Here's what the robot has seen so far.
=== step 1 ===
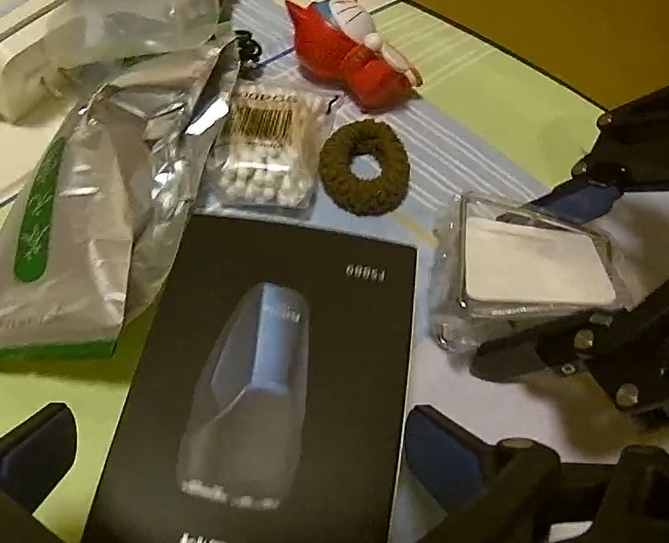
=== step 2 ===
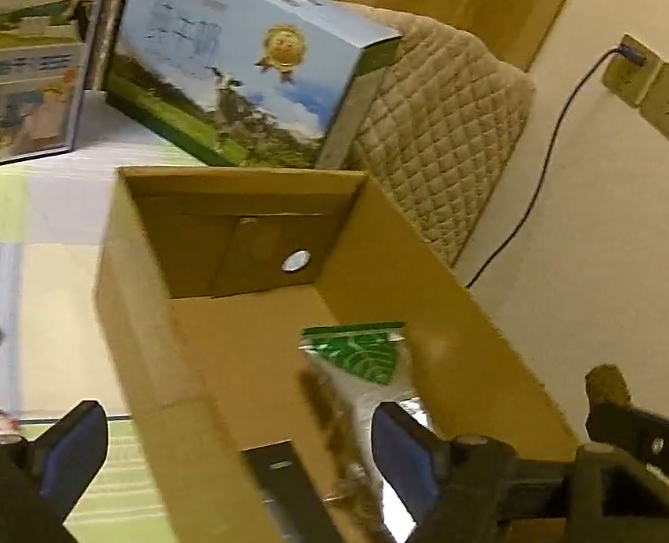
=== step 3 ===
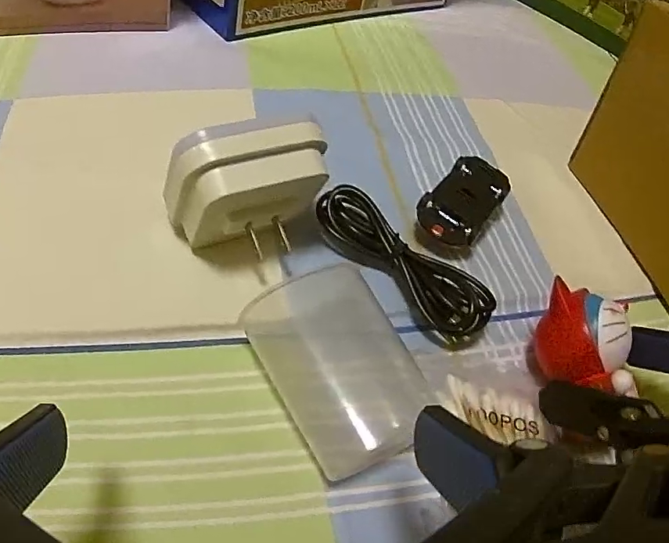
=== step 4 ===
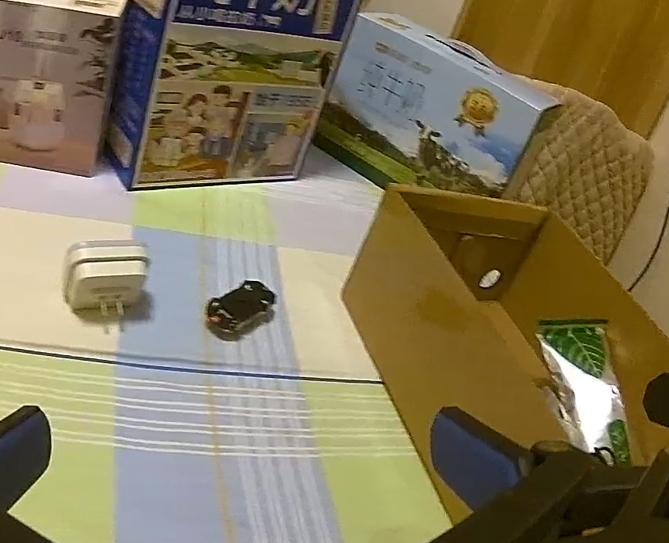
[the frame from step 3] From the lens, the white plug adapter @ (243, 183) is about 21.6 cm away.
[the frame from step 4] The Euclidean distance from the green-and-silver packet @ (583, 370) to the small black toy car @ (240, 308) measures 29.7 cm.
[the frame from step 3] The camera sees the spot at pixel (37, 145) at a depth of 27.6 cm.
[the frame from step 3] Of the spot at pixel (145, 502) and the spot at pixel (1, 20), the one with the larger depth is the spot at pixel (1, 20).
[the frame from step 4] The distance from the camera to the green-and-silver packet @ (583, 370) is 46.7 cm.
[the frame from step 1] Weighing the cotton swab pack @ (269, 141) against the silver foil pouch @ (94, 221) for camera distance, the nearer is the silver foil pouch.
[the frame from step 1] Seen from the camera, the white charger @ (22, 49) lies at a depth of 23.1 cm.
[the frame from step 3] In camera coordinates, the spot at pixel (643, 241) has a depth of 31.0 cm.
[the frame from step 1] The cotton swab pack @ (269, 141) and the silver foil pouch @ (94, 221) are 8.7 cm apart.
